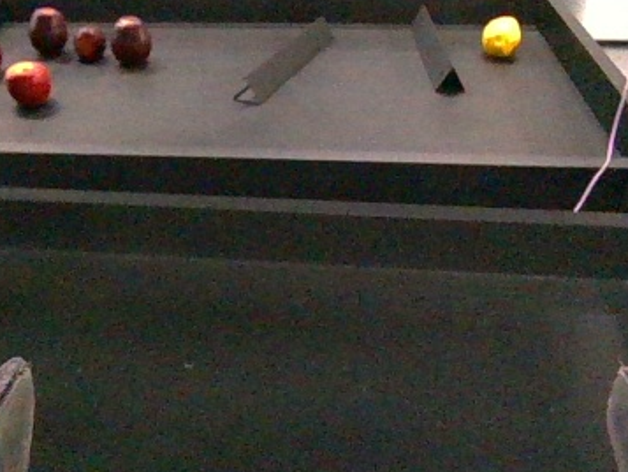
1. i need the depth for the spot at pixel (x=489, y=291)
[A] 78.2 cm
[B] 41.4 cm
[A] 78.2 cm
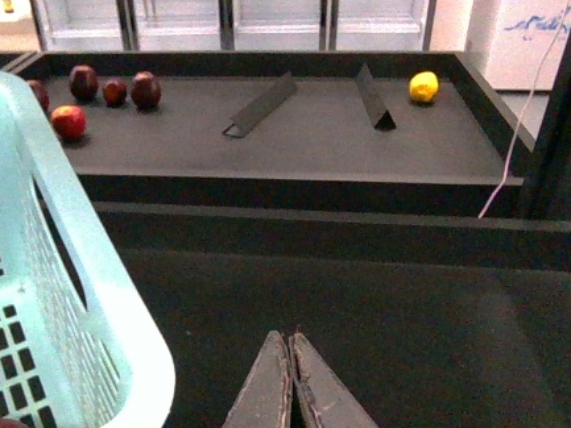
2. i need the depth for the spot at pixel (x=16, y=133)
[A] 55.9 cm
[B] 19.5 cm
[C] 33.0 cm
[C] 33.0 cm
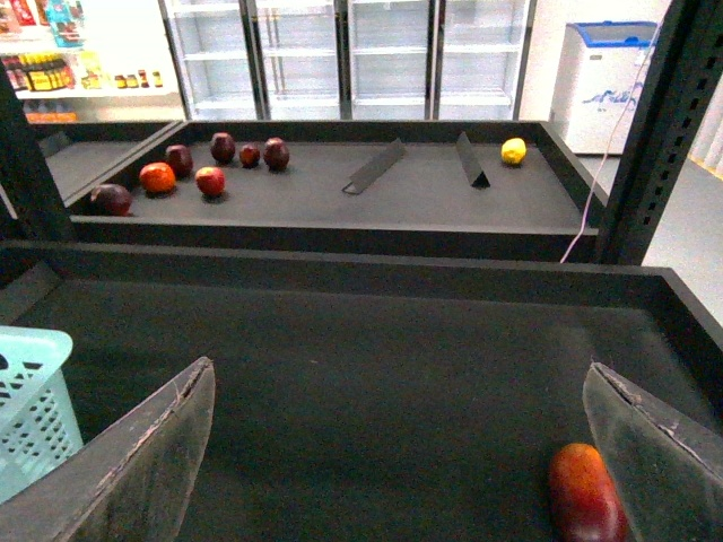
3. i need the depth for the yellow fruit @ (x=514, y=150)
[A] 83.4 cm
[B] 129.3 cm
[B] 129.3 cm
